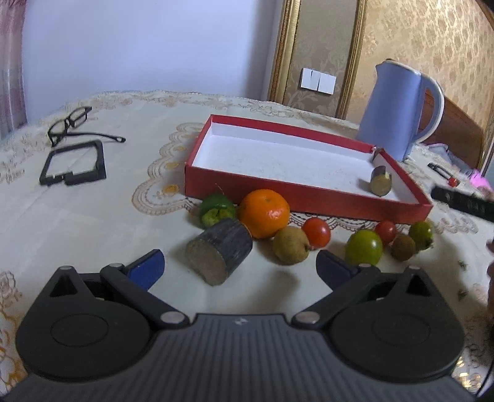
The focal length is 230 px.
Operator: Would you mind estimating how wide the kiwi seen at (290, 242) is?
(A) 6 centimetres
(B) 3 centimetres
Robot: B
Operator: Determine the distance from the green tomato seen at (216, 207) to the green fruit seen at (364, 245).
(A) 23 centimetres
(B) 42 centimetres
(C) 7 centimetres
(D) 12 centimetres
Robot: D
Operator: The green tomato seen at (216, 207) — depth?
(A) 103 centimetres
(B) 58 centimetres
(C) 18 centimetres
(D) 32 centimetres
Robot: C
